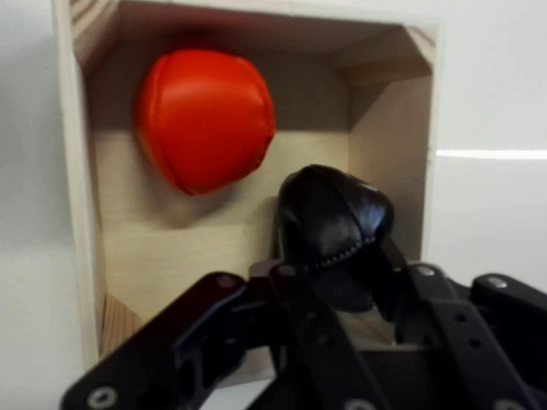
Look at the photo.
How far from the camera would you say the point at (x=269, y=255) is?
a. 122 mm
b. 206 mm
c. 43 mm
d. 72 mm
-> b. 206 mm
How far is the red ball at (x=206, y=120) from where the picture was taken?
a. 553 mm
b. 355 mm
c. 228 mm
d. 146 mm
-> d. 146 mm
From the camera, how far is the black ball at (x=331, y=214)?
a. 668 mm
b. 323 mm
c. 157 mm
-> c. 157 mm
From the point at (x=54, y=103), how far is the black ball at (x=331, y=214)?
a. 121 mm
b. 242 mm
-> a. 121 mm
